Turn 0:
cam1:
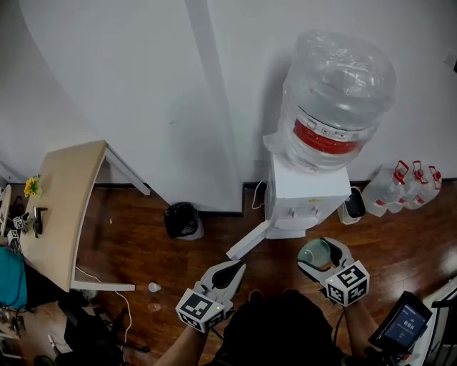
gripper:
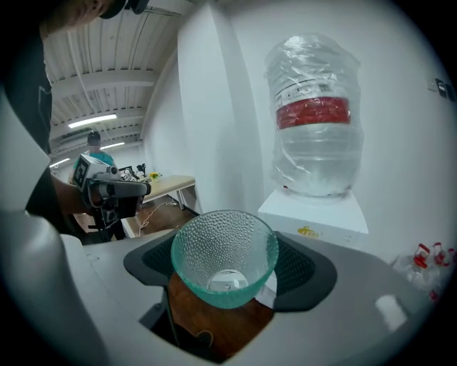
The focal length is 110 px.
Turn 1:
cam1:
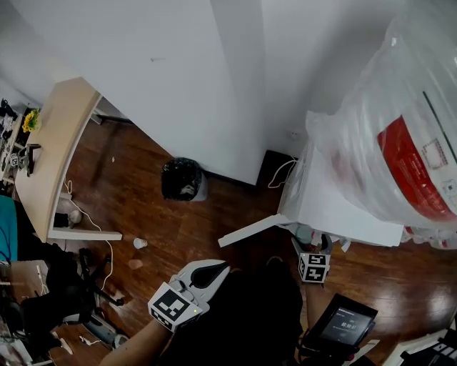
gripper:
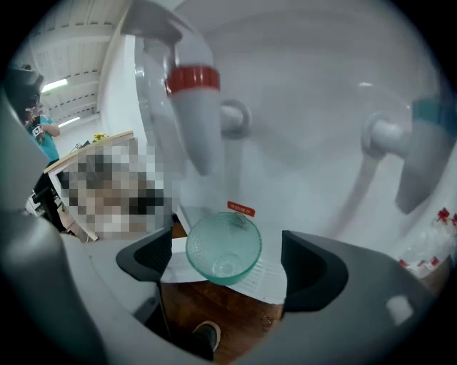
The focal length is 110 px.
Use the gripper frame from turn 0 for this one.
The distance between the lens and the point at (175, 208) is 2271 mm.
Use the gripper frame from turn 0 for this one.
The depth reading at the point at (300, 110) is 182 mm.
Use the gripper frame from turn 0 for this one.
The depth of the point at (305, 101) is 164 mm.
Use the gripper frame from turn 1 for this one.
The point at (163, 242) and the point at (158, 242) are 6 mm apart.
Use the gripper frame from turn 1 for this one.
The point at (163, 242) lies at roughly 59 mm from the camera.
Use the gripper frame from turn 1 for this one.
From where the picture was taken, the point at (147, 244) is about 45 mm away.
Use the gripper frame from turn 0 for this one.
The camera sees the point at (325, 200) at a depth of 218 mm.
